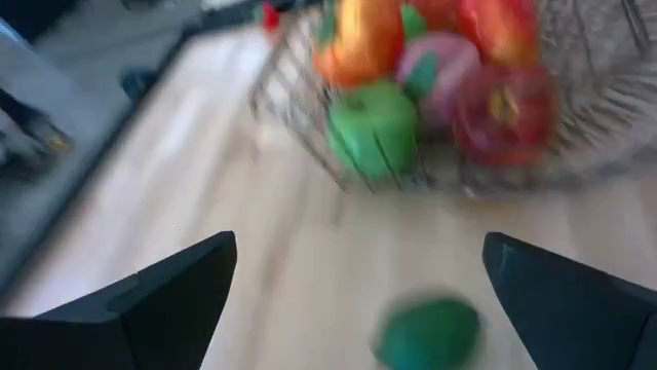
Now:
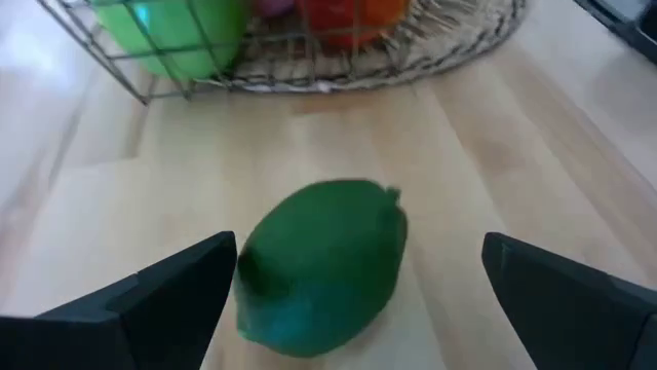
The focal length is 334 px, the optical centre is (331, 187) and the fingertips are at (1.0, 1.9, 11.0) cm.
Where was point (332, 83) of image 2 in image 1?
[475, 188]
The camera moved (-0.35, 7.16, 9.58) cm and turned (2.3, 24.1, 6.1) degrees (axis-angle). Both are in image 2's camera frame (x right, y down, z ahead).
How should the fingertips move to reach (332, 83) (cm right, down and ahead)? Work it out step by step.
Match in image 1: (475, 188)
Lens distortion: small
With the camera's turn undone = (475, 188) rotated by (-2.3, -24.1, -6.1) degrees = (327, 194)
Parallax in y = 194 - 83 = 111 px
Pixels from centre = 194 - 187 = 7 px
Depth = (focal length × move down - pixels from centre × move ahead) / parallax = (334 × 7.16 - 7 × 9.58) / 111 = (2391.44 - 67.06) / 111 = 2324.38 / 111 = 20.9 cm
Right of the camera = (x - centre x) × depth / focal length = (332 - 331) × 20.9 / 334 = 0.1 cm
Down from the camera = (y - centre y) × depth / focal length = (83 - 187) × 20.9 / 334 = -6.5 cm
From the fingertips = (right, down, depth) - fingertips = (0.1, -6.5, 20.9) - (1.0, 1.9, 11.0) = (-0.9, -8.4, 9.9) cm
Between the fingers? no
